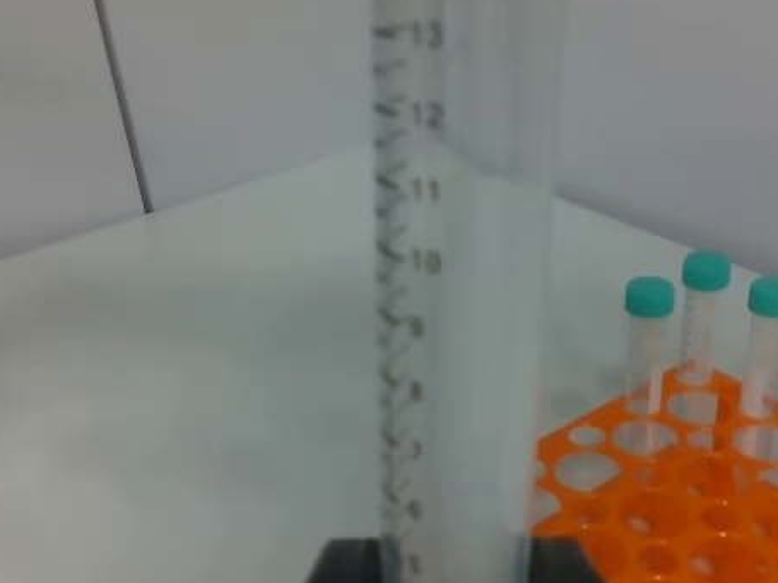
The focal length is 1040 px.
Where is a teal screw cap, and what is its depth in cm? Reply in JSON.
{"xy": [650, 294], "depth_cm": 46.4}
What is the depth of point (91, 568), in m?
0.107
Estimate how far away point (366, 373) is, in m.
0.630
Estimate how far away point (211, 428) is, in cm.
58.7
